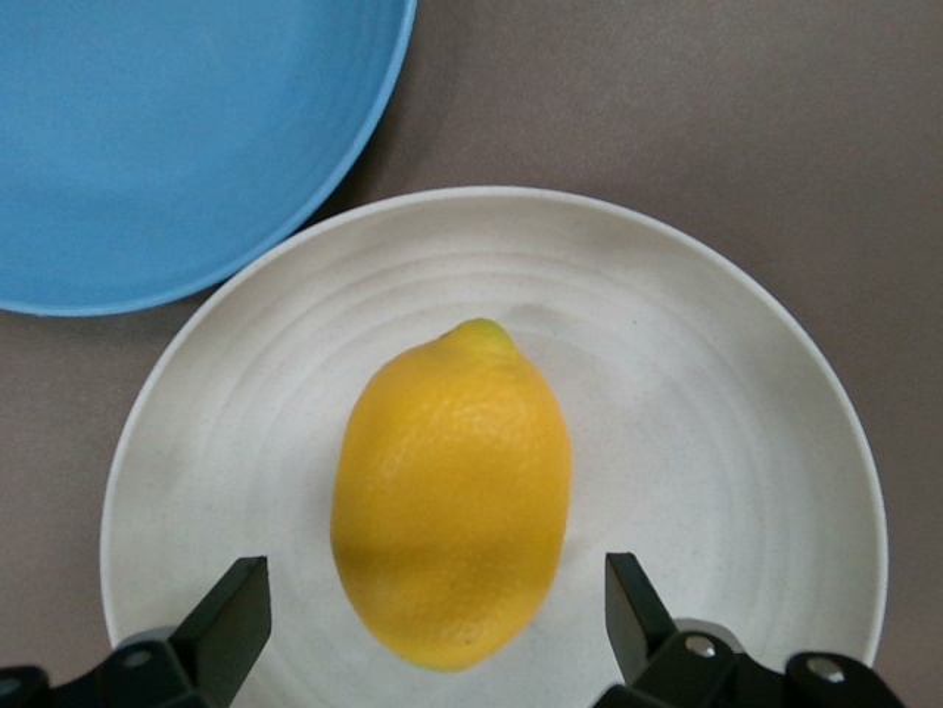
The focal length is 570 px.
Looking at the gripper, is the beige plate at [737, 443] off to its left or its right? Tell me briefly. It's right for the beige plate.
What tool-frame translation puts the tip on the lemon? (Unit: centimeters) Reply in plain English. About 0.5 cm to the right, 3.2 cm up and 3.1 cm back.
How far forward until the jaws are level with the beige plate? (Unit: centimeters) Tell me briefly. About 0.9 cm, forward only.
up or down, end-effector frame, gripper line to the beige plate, how far
(Unit: centimeters) Tell me briefly. Around 3.3 cm up, I think.
